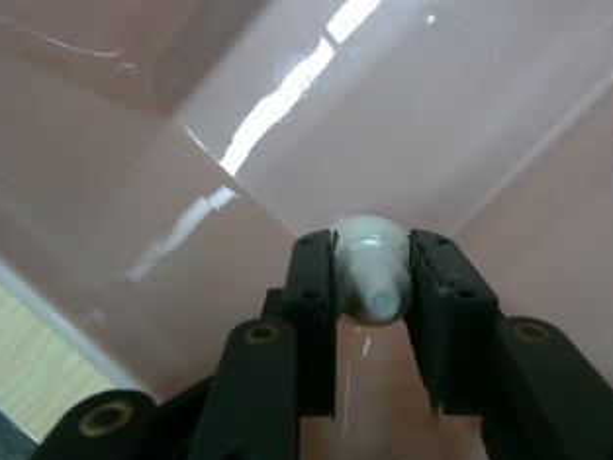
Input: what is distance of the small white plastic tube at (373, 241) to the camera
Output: Maybe 10.6 centimeters.
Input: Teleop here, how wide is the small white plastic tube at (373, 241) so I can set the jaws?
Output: Something like 1.6 centimeters.
